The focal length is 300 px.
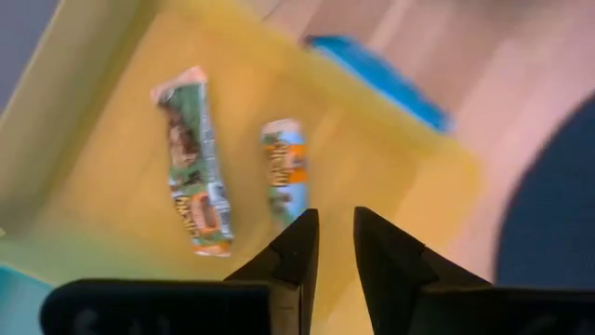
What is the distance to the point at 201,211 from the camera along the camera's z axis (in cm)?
21.2

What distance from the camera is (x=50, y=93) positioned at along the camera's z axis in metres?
0.167

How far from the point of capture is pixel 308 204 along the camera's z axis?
0.793 feet

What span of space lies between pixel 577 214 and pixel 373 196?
0.194 metres

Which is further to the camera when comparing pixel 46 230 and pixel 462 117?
pixel 462 117

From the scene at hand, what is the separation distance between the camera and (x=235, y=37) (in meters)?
0.220

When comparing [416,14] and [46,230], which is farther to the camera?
[416,14]

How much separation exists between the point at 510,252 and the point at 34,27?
0.414m

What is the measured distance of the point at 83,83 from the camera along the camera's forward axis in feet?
0.613

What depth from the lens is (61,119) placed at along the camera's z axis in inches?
7.32

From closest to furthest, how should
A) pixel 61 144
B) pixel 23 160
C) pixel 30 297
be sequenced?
pixel 23 160
pixel 61 144
pixel 30 297

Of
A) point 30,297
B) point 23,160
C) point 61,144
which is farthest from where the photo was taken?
point 30,297

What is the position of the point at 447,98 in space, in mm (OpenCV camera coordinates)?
(121, -60, 246)

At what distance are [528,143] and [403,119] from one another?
0.413 ft

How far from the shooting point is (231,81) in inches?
8.84

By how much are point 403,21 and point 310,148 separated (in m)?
0.123

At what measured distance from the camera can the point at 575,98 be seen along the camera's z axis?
25.9 cm

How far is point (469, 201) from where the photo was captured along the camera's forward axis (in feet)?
0.852

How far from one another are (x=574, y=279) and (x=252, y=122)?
326 millimetres

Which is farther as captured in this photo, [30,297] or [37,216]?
[30,297]

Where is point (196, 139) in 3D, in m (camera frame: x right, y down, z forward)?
(-0.069, -0.021, 0.201)

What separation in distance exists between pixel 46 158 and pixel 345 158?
20.5cm

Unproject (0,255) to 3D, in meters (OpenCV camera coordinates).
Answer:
(-0.167, 0.047, 0.166)
